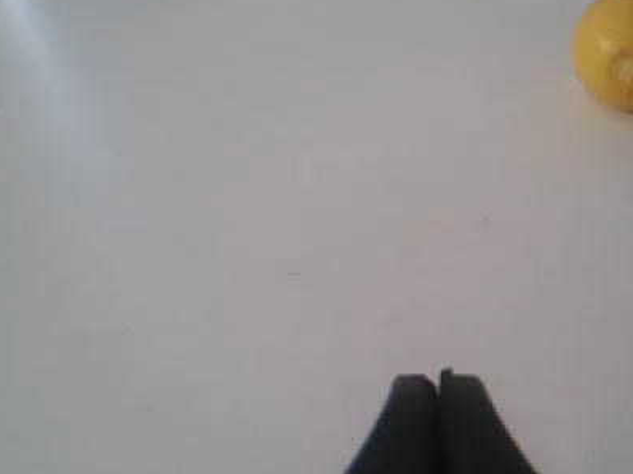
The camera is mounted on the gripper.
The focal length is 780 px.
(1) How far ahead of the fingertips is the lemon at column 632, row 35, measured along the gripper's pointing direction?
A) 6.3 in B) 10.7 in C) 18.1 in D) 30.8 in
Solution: B
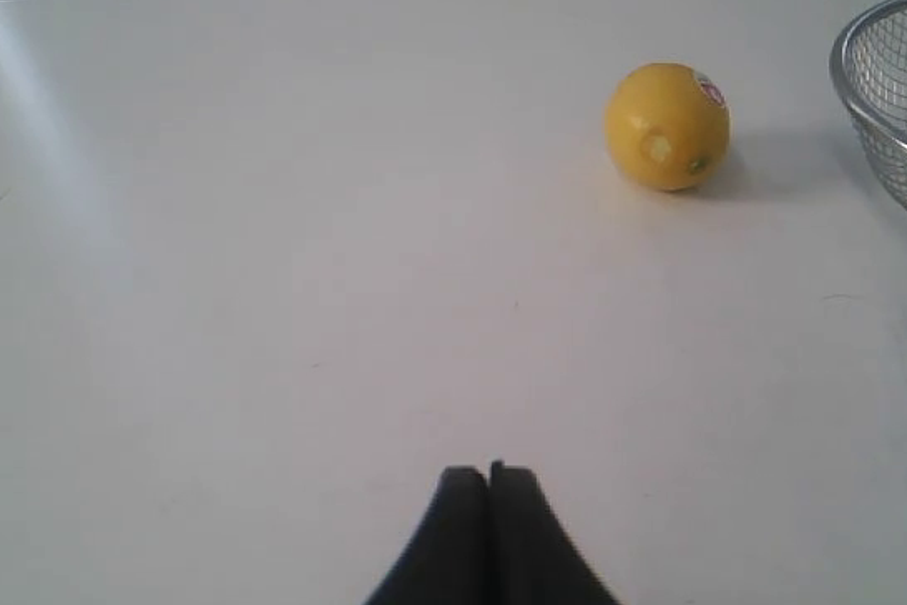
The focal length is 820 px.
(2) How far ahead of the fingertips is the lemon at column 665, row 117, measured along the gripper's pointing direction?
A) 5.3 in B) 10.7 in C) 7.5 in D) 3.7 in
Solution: B
